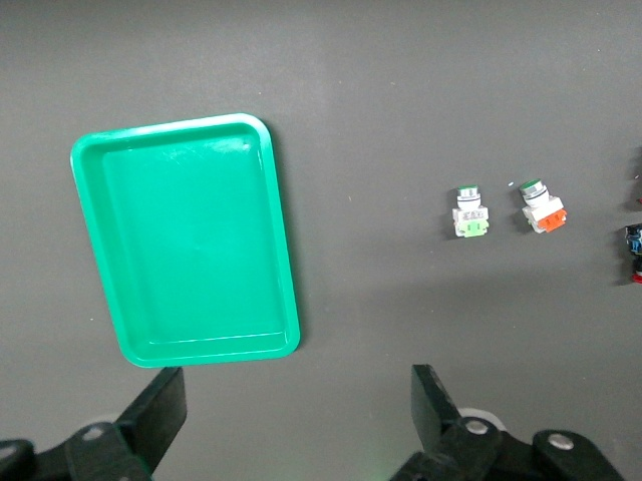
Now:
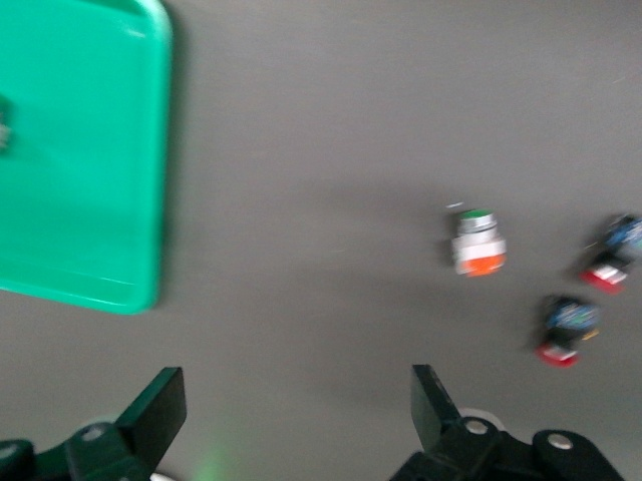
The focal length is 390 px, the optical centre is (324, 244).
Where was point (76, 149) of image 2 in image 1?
[220, 241]
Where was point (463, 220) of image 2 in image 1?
[525, 190]
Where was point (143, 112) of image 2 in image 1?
[262, 197]
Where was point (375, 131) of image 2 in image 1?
[430, 151]
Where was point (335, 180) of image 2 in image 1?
[412, 197]
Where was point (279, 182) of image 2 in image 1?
[371, 214]
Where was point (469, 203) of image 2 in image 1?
[522, 178]
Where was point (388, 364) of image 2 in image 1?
[506, 335]
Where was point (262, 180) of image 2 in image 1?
[358, 217]
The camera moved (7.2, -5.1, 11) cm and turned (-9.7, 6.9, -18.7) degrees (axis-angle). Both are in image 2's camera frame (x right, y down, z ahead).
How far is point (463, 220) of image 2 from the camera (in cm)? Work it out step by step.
Match in image 1: (525, 190)
Lens distortion: small
Without the rotation = (525, 190) rotated by (9.7, -6.9, 18.7) degrees = (490, 186)
Shift in y = 186 - 220 = -34 px
Pixels from centre = 186 - 244 = -58 px
Depth = (focal length * move down - pixels from centre * move ahead) / shift = (390 * (-5.1) - (-58) * 11) / (-34) = (-1989 - (-638)) / (-34) = -1351 / (-34) = 39.7 cm
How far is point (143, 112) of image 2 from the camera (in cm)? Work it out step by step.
Match in image 1: (262, 197)
Lens distortion: small
Without the rotation = (262, 197) rotated by (9.7, -6.9, 18.7) degrees = (241, 100)
Shift in x = 241 - 143 = 98 px
Pixels from centre = 241 - 324 = -83 px
Depth = (focal length * move right - pixels from centre * move ahead) / shift = (390 * 7.2 - (-83) * 11) / 98 = (2808 - (-913)) / 98 = 3721 / 98 = 38.0 cm
